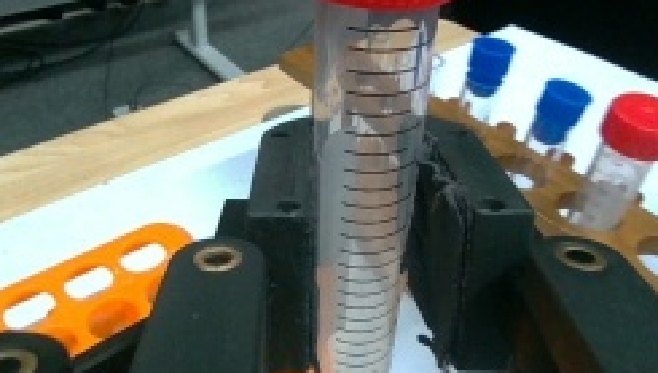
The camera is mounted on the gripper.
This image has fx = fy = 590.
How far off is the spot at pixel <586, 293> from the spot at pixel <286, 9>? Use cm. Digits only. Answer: 221.5
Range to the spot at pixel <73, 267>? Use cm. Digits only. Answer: 22.7
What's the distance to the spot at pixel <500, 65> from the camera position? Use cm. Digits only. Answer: 22.0
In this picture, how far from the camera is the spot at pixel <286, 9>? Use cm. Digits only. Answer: 216.4
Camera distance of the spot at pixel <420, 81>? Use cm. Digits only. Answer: 6.9
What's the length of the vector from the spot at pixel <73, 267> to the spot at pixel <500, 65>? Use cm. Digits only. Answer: 18.2
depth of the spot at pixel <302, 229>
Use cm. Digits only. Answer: 7.6
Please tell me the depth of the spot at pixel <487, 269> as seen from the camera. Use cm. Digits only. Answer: 7.7
